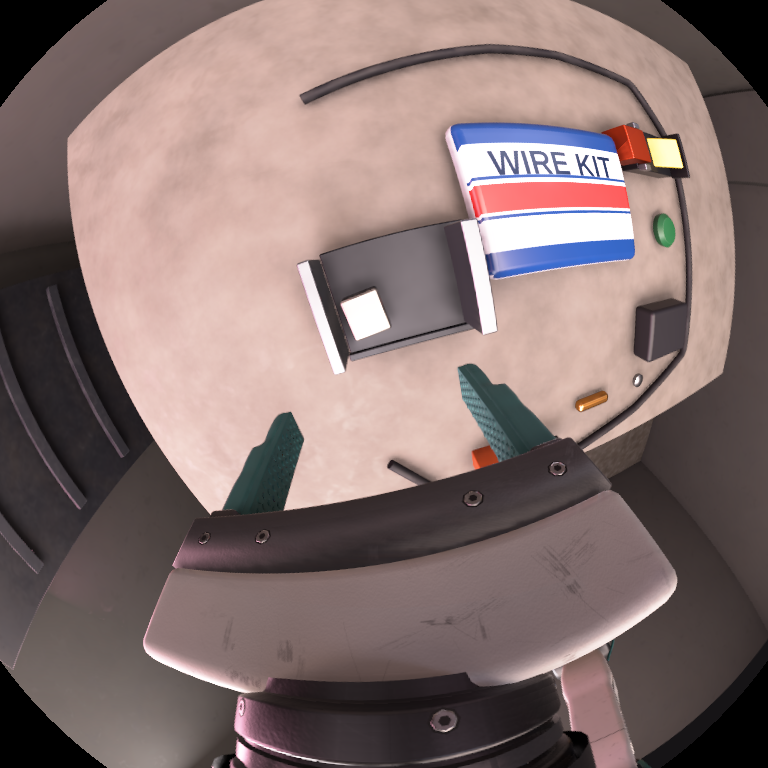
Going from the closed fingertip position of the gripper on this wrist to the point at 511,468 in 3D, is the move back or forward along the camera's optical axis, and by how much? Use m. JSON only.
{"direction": "back", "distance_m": 0.093}

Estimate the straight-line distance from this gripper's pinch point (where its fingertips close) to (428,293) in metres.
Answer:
0.190

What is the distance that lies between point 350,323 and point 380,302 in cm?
3.7

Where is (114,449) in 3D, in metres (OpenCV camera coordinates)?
(-0.903, 0.219, 0.634)

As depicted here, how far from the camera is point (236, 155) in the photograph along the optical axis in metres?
0.229

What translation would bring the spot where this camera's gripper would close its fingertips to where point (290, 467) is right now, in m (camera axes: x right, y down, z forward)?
(-0.041, 0.029, -0.023)

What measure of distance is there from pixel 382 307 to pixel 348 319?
0.036 meters

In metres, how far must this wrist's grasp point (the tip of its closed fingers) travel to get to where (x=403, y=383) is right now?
0.217

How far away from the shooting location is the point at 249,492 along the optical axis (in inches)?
3.75

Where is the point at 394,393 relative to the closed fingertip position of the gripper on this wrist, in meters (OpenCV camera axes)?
(0.018, 0.001, 0.220)

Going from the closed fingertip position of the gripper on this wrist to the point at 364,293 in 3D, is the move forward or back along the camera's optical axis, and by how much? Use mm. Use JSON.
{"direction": "forward", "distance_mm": 116}

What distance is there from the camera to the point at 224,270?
290mm

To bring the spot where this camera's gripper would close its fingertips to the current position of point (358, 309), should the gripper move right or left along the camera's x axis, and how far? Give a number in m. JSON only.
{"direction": "left", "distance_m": 0.021}

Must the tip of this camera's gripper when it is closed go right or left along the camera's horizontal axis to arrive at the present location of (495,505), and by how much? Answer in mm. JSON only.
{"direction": "right", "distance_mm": 27}

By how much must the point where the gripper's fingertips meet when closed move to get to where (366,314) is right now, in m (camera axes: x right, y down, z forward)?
(-0.013, -0.080, 0.125)

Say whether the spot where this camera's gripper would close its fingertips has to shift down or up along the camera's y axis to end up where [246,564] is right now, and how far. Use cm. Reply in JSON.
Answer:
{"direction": "down", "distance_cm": 3.0}

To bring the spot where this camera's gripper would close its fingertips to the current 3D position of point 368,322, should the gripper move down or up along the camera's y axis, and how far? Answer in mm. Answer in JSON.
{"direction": "up", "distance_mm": 73}

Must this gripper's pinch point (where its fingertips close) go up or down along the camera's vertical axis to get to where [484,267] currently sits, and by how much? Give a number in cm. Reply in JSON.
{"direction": "up", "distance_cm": 11.6}

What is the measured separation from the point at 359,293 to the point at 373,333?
43 mm

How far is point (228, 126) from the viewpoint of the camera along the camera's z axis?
0.683 feet
